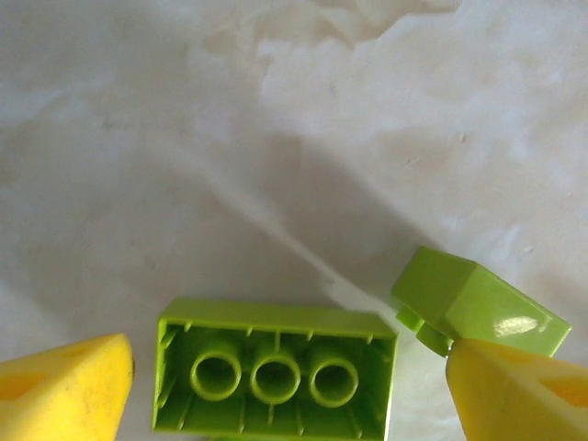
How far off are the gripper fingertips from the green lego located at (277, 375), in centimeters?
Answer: 1.1 centimeters
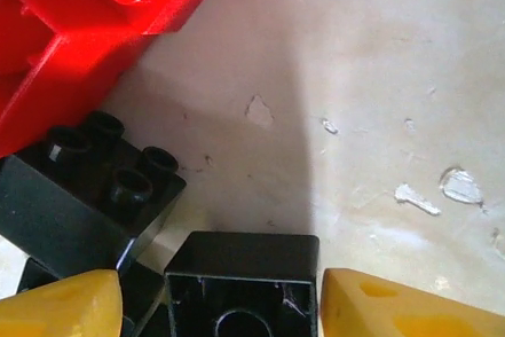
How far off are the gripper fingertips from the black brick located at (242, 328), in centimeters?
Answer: 1.3 centimeters
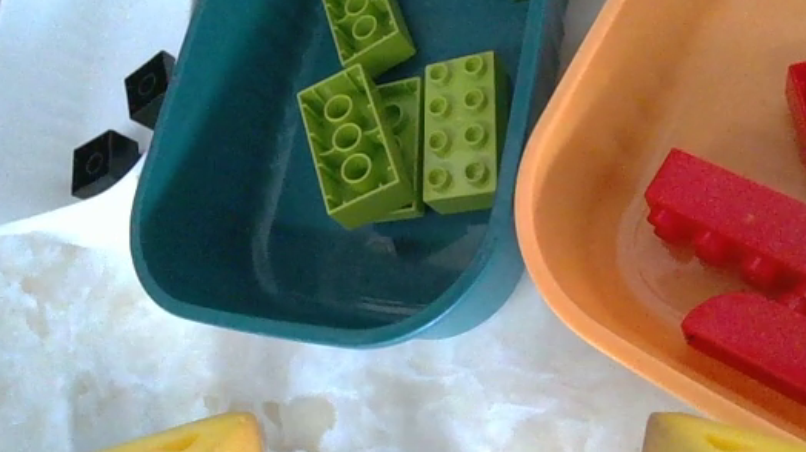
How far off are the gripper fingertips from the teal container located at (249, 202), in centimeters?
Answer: 22.7 centimeters
